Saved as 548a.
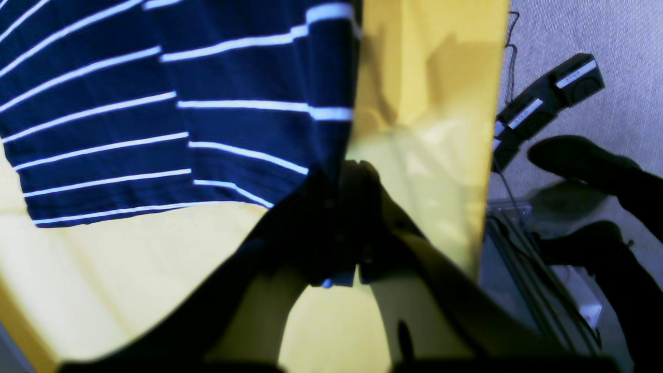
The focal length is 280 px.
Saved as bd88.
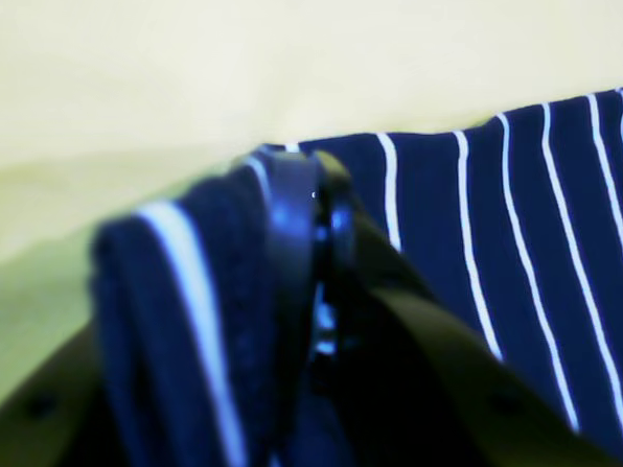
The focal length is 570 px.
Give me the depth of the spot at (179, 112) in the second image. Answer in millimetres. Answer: 155 millimetres from the camera.
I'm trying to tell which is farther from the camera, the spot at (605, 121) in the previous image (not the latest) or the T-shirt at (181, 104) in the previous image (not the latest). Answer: The spot at (605, 121) in the previous image (not the latest) is the more distant one.
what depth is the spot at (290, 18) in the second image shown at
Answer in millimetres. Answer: Close to 182 millimetres.
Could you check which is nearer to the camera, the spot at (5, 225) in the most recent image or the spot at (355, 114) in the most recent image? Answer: The spot at (5, 225) in the most recent image is in front.
